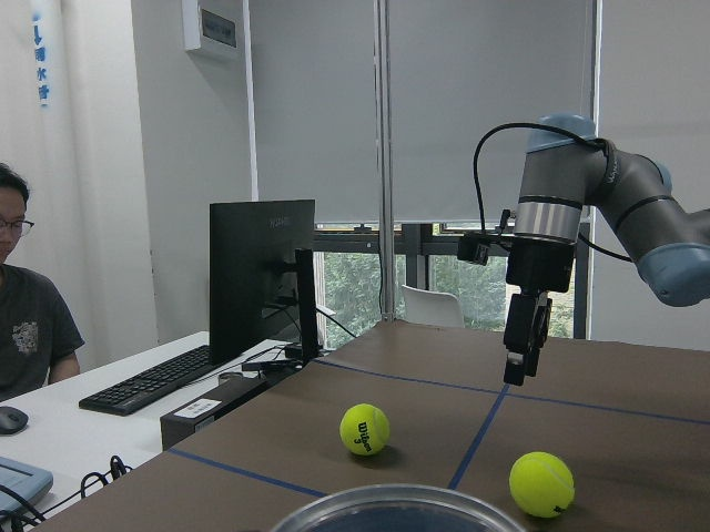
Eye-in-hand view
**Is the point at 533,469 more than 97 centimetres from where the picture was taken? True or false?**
false

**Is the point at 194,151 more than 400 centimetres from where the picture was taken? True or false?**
false

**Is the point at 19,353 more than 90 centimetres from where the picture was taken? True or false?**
true

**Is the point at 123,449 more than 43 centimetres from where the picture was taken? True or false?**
true

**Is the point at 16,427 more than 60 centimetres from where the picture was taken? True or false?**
true

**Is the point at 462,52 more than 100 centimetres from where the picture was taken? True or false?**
true

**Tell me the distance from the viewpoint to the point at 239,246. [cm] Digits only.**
105

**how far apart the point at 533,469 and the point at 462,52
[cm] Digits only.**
225

